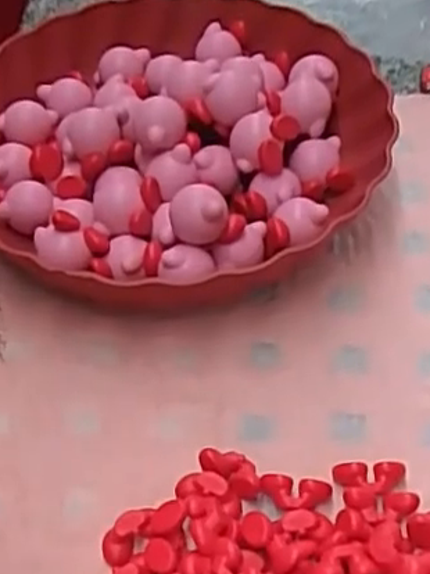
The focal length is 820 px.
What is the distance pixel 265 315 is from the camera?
0.435 meters

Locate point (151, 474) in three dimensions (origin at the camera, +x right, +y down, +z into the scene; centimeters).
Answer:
(-2.9, 8.7, 37.1)

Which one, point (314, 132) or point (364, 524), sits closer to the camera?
point (364, 524)

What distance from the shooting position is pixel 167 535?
337 mm

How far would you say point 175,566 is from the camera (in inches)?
12.98

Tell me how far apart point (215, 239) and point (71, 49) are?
0.193m

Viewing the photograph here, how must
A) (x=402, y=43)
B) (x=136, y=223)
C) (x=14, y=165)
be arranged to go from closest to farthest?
(x=136, y=223), (x=14, y=165), (x=402, y=43)

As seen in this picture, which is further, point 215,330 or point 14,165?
point 14,165

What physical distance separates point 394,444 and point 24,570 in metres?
0.177

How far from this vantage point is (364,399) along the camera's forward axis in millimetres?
398

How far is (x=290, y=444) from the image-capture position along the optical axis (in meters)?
0.379

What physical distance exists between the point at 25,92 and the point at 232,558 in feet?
1.058

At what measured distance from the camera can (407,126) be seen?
0.536m

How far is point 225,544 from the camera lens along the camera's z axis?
12.58 inches

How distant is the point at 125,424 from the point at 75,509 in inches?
1.97

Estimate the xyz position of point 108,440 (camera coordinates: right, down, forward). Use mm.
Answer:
(-51, 73, 387)

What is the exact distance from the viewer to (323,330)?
1.414ft

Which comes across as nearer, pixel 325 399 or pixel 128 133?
pixel 325 399

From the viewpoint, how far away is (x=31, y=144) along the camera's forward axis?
499 millimetres

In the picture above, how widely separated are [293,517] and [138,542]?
0.223ft

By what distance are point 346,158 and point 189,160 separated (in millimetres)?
98

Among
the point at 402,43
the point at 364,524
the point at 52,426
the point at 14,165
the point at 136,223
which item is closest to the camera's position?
the point at 364,524

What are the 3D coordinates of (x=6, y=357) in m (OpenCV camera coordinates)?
(-0.108, 0.036, 0.421)
